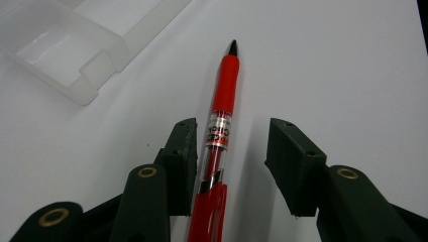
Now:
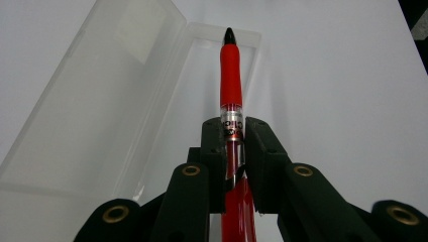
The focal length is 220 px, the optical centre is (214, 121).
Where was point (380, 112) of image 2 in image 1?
[355, 15]
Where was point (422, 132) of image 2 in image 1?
[393, 40]
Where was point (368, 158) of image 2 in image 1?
[330, 47]
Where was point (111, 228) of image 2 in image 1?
on the gripper
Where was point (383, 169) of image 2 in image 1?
[342, 59]
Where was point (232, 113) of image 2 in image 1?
moved
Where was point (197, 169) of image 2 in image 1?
on the gripper
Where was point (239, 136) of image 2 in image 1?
on the gripper
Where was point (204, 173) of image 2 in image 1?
on the gripper
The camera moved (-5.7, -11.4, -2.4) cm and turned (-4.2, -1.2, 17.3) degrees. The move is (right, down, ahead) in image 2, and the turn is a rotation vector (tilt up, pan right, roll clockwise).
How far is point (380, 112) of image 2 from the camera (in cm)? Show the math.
Match in image 1: (355, 15)
Lens distortion: small
Without the rotation = (355, 15) rotated by (4.2, 1.2, -17.3) degrees = (325, -48)
Shift in y = -48 - 112 = -160 px
Pixels from centre = -48 - 121 = -169 px
Depth = (focal length * move down - pixels from centre * move ahead) / shift = (220 * (-11.4) - (-169) * (-2.4)) / (-160) = (-2508 - 405.6) / (-160) = -2913.6 / (-160) = 18.2 cm
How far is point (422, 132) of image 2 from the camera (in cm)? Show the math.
Match in image 1: (393, 40)
Lens distortion: small
Without the rotation = (393, 40) rotated by (4.2, 1.2, -17.3) degrees = (371, -34)
Shift in y = -34 - 132 = -166 px
Pixels from centre = -34 - 121 = -155 px
Depth = (focal length * move down - pixels from centre * move ahead) / shift = (220 * (-11.4) - (-155) * (-2.4)) / (-166) = (-2508 - 372) / (-166) = -2880 / (-166) = 17.3 cm
